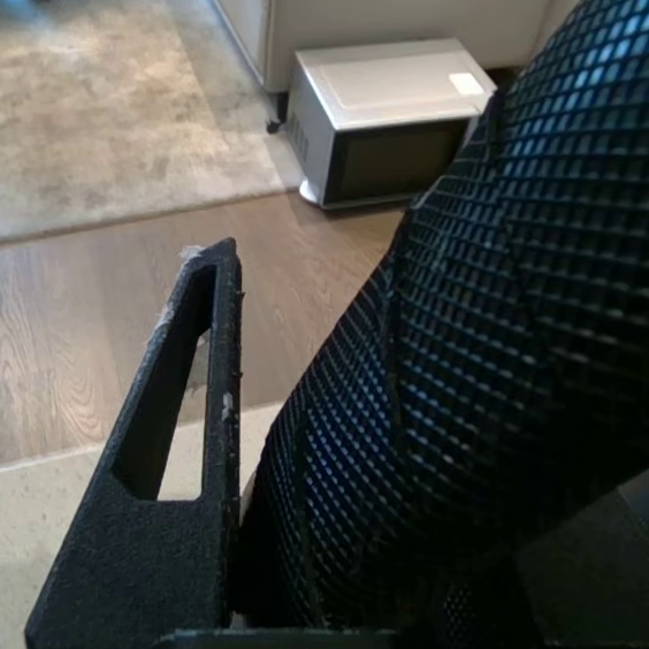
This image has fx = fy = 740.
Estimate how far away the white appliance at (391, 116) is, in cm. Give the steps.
Actual span ≈ 41.2 cm
Edge pixels: (385, 44), (398, 199)
Apparent span = √((398 − 385)² + (199 − 44)²) = 156 px
Depth = focal length × actual span ÷ apparent span = 740 × 41.2 ÷ 156 = 195.4 cm
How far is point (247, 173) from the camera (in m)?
2.09
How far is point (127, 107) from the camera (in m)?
2.28
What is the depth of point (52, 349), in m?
1.72
